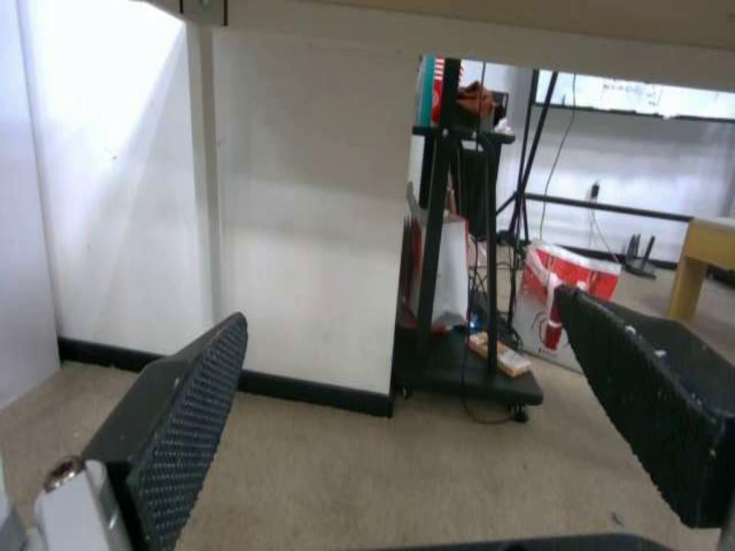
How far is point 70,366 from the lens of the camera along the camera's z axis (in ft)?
3.293

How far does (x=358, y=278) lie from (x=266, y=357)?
29.7cm

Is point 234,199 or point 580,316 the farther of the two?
point 234,199

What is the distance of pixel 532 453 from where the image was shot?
92.4 centimetres

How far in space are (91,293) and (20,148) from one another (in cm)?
29.5

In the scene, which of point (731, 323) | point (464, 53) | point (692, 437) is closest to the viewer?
point (692, 437)

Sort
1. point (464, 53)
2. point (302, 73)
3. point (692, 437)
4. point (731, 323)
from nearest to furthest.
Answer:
point (692, 437) → point (464, 53) → point (302, 73) → point (731, 323)

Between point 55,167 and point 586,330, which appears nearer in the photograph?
point 586,330

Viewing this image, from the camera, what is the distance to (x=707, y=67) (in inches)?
24.43

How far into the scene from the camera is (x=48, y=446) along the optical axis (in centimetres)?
77.8

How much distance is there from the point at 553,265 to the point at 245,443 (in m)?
1.071

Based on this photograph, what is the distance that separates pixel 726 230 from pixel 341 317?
184.7 cm

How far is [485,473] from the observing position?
85.1 cm

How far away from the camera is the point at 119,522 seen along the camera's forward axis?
6.3 cm

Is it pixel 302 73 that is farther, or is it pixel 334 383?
pixel 334 383

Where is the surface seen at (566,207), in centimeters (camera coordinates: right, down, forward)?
(149.0, -42.2, 274.5)

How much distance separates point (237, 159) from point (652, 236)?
305.2 cm

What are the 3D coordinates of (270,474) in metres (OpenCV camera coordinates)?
(-0.201, 0.303, 0.784)

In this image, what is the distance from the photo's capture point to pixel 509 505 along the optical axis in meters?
0.779

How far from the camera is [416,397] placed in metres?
1.065

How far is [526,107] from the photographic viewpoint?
2.486m

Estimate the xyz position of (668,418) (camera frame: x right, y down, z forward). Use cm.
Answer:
(6.1, 2.0, 7.4)

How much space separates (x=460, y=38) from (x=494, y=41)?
0.060 m
